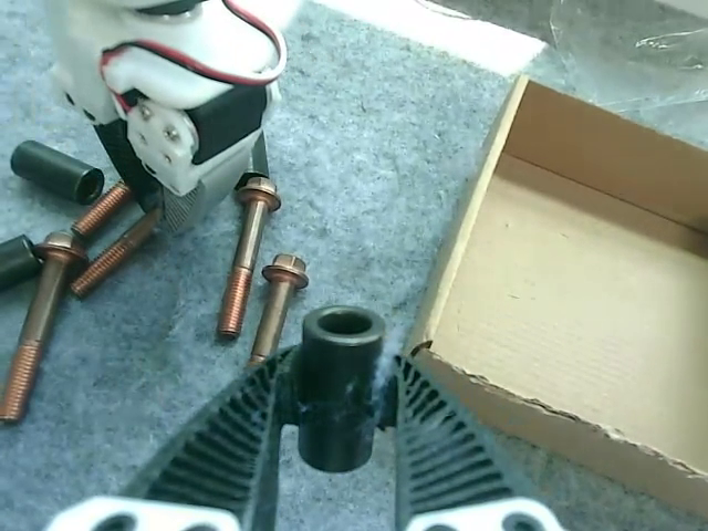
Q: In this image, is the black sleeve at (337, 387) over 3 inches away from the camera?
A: yes
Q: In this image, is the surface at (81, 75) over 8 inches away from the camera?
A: no
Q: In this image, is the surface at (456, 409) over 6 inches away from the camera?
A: no
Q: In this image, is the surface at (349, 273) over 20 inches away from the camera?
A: no
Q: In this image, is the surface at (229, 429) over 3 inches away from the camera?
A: yes
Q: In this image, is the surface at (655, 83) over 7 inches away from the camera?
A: yes
